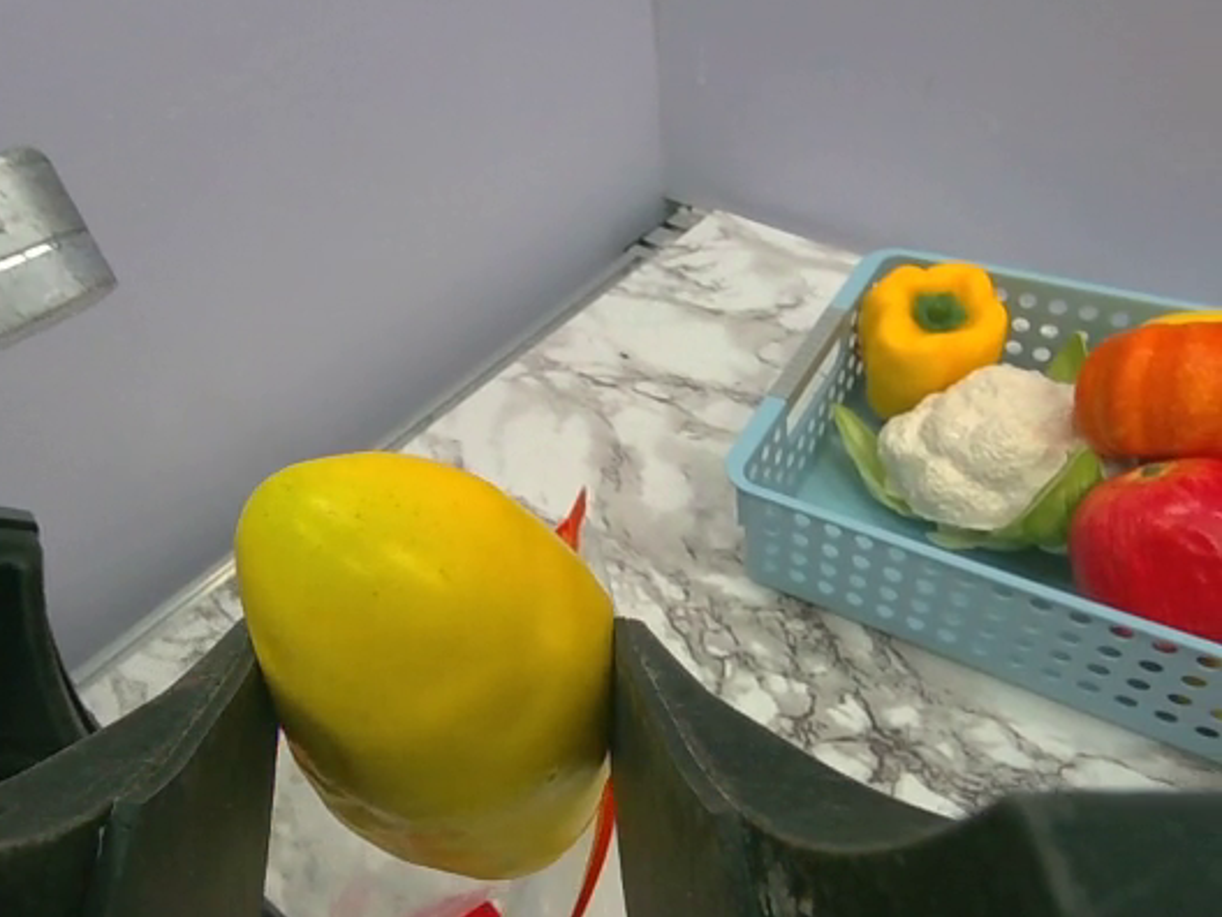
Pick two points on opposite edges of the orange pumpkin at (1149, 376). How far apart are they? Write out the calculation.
True span: about 5.5 cm
Opposite edges: (1149, 325), (1149, 459)
Apparent span = 459 - 325 = 134 px
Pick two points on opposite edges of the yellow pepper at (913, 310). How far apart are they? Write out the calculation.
True span: about 7.0 cm
Opposite edges: (892, 271), (952, 383)
Apparent span = sqrt((952 - 892)^2 + (383 - 271)^2) = 127 px
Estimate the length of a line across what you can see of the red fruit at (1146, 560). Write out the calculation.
True span: about 6.2 cm
Opposite edges: (1146, 466), (1146, 617)
Apparent span = 617 - 466 = 151 px
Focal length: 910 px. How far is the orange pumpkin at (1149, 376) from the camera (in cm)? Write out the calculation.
Depth = focal length * true span / apparent span = 910 * 5.5 / 134 = 37.4 cm
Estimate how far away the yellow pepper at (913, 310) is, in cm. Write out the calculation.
Depth = focal length * true span / apparent span = 910 * 7.0 / 127 = 50.2 cm
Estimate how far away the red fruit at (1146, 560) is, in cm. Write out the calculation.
Depth = focal length * true span / apparent span = 910 * 6.2 / 151 = 37.4 cm
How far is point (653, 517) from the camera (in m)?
0.539
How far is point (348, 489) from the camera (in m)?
0.116
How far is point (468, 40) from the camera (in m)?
0.575
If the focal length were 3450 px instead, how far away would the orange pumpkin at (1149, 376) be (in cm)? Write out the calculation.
Depth = focal length * true span / apparent span = 3450 * 5.5 / 134 = 141.6 cm
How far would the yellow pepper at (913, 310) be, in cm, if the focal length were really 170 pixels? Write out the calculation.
Depth = focal length * true span / apparent span = 170 * 7.0 / 127 = 9.4 cm
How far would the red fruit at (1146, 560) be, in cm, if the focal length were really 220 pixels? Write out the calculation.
Depth = focal length * true span / apparent span = 220 * 6.2 / 151 = 9.0 cm
